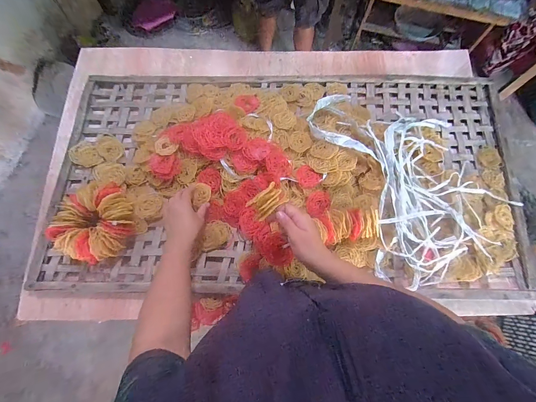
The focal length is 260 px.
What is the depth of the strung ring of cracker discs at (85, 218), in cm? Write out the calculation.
Edge pixels: (45, 229), (135, 229)
Physical size ≈ 21.0 cm
Apparent size = 135 − 45 = 90 px
Distance = focal length × physical size ÷ apparent size = 260 × 21.0 ÷ 90 = 60.7 cm
